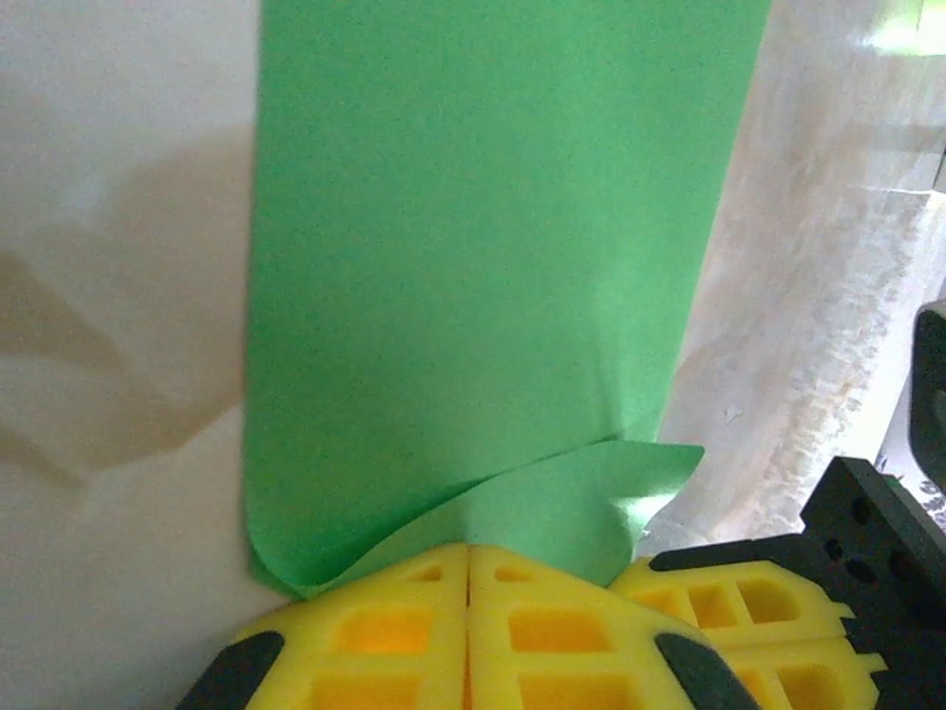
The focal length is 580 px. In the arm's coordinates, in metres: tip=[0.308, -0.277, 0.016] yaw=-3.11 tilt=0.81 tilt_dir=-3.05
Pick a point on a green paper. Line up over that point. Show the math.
Green paper: at (488, 266)
Going straight down, the gripper lands at: (458, 565)
Gap right in the image ~ 0.005 m
Gap up in the image ~ 0.049 m
Image right, in the arm's axes = (cos(yaw), sin(yaw)) = (cos(-3.11), sin(-3.11)) = (-1.000, -0.032)
Image up, in the arm's axes = (-sin(yaw), cos(yaw)) = (0.032, -1.000)
Move = gap right * image right + gap up * image up = 0.005 * (-1.000, -0.032) + 0.049 * (0.032, -1.000) = (-0.003, -0.049) m
Target = tip + move = (0.308, -0.277) + (-0.003, -0.049) = (0.305, -0.326) m
Length of the move = sqrt((-0.003)**2 + (-0.049)**2) = 0.049 m
Already lined up (within 0.02 m)? 0.049 >= 0.02, so no
